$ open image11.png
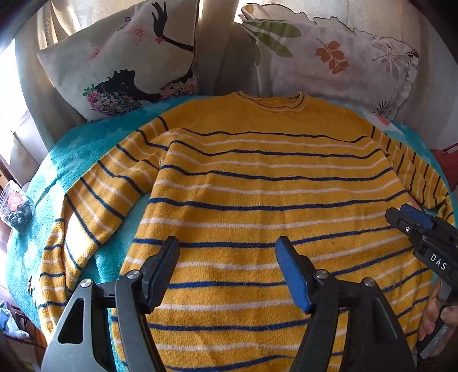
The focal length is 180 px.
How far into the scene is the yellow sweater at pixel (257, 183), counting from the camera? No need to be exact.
20 centimetres
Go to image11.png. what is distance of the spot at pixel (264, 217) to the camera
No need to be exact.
17 centimetres
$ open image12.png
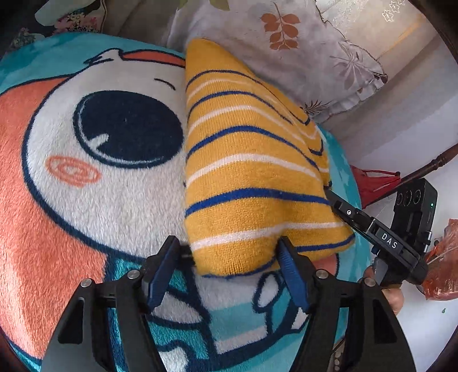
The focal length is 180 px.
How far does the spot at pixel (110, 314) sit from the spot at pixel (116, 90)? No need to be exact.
20 centimetres
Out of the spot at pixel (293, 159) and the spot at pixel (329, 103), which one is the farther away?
the spot at pixel (329, 103)
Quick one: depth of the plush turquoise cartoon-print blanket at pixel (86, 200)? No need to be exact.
9 centimetres
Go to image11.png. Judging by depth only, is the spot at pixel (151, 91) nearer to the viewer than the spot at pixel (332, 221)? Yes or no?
no
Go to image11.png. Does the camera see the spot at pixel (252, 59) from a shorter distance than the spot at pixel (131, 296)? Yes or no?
no
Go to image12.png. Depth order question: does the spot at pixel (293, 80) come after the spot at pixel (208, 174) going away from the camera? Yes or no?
yes
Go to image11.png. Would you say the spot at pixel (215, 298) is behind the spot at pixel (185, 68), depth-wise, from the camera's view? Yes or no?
no
